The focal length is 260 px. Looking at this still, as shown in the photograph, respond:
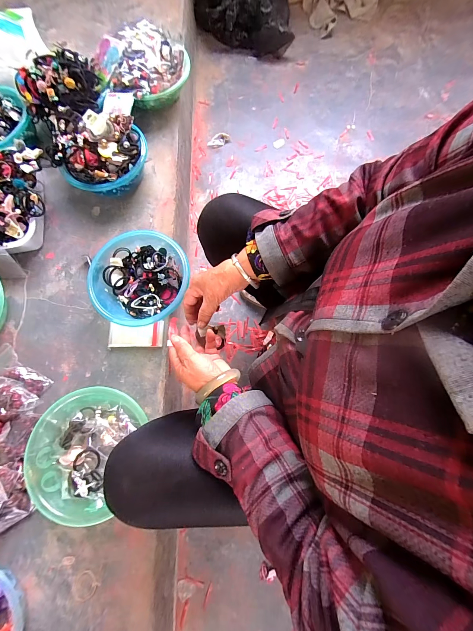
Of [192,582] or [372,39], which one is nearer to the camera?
[192,582]

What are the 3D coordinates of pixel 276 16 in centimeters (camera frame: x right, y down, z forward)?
(15.6, -115.3, 101.2)

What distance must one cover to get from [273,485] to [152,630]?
1.743ft

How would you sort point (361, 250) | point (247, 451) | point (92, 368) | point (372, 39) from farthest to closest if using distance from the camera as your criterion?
point (372, 39)
point (92, 368)
point (247, 451)
point (361, 250)

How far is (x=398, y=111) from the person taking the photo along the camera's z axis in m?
1.033

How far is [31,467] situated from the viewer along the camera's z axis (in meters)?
0.525

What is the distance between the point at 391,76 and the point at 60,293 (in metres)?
1.471

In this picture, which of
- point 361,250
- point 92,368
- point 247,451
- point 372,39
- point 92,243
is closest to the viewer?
point 361,250

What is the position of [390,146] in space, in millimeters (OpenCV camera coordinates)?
(581, -634, 988)

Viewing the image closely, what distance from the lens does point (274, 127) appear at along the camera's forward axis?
41.05 inches

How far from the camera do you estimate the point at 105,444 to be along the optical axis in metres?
0.527

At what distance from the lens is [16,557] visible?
514mm

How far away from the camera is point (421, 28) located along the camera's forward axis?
3.729 ft

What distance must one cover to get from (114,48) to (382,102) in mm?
976

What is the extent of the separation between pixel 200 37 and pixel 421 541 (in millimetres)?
1638

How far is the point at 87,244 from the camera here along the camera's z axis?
0.696 m

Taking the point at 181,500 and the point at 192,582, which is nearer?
the point at 181,500

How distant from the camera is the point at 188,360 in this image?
37.9cm

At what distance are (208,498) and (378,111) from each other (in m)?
1.387

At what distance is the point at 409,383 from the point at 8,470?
70.2cm

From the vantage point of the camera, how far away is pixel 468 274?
130 millimetres

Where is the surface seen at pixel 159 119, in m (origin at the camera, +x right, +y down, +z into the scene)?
(-0.242, -0.619, 0.831)

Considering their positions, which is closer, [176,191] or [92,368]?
[92,368]
